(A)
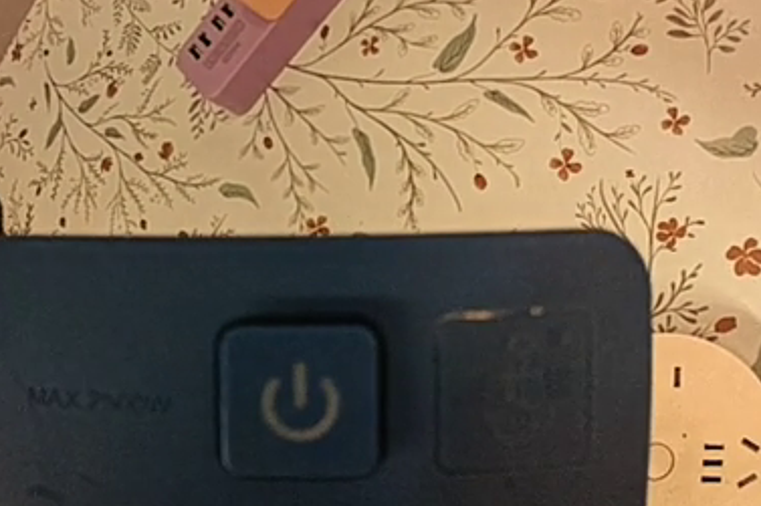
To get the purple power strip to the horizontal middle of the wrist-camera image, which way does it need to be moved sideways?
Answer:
Right
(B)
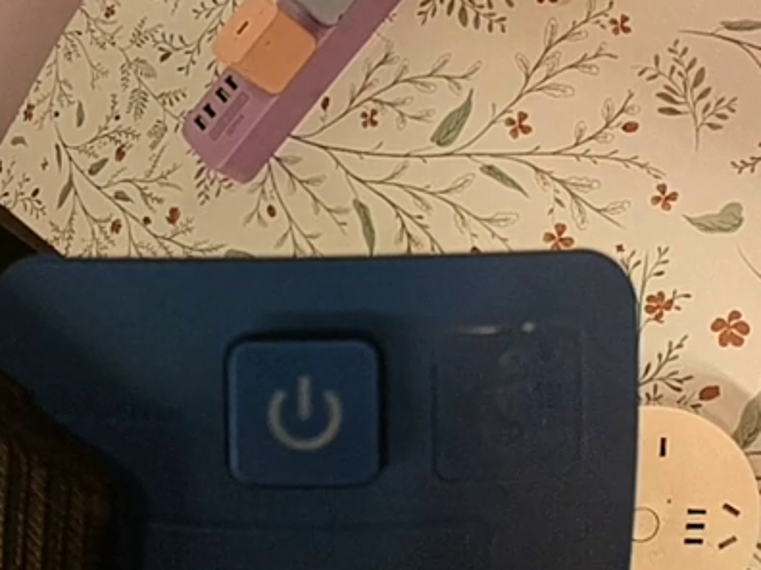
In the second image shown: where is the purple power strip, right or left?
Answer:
Left
